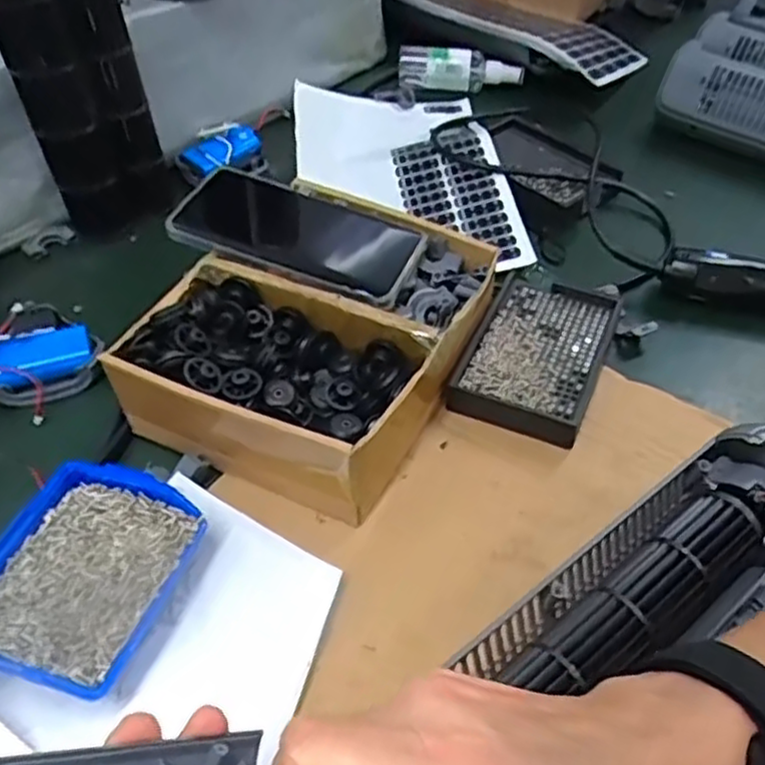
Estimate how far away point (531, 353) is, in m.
0.50
